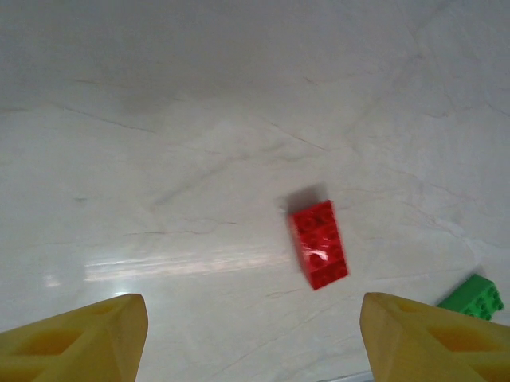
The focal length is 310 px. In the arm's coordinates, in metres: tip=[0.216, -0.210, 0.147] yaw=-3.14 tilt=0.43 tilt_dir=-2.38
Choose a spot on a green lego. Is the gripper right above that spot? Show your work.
Green lego: pixel (475, 298)
Where the gripper would land: (191, 214)
Gap right in the picture ≈ 0.253 m
Gap up in the picture ≈ -0.095 m
Picture right, in the arm's axes = (cos(yaw), sin(yaw)) = (cos(-3.14), sin(-3.14)) = (-1.000, -0.002)
Picture up, in the arm's axes = (-sin(yaw), cos(yaw)) = (0.002, -1.000)
Move = gap right × picture right + gap up × picture up = 0.253 × (-1.000, -0.002) + (-0.095) × (0.002, -1.000) = (-0.253, 0.094) m
Goal = tip + move = (0.216, -0.210) + (-0.253, 0.094) = (-0.037, -0.116) m
Distance to move = √((-0.253)² + 0.094²) = 0.270 m
Lined up (within 0.02 m)? 0.270 ≥ 0.02, so no
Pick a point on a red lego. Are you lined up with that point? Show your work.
Red lego: pixel (317, 242)
Where the gripper would land: (191, 214)
Gap right in the picture ≈ 0.084 m
Gap up in the picture ≈ -0.022 m
Picture right, in the arm's axes = (cos(yaw), sin(yaw)) = (cos(-3.14), sin(-3.14)) = (-1.000, -0.002)
Picture up, in the arm's axes = (-sin(yaw), cos(yaw)) = (0.002, -1.000)
Move = gap right × picture right + gap up × picture up = 0.084 × (-1.000, -0.002) + (-0.022) × (0.002, -1.000) = (-0.084, 0.022) m
Goal = tip + move = (0.216, -0.210) + (-0.084, 0.022) = (0.132, -0.188) m
Distance to move = √((-0.084)² + 0.022²) = 0.087 m
Lined up (within 0.02 m)? 0.087 ≥ 0.02, so no
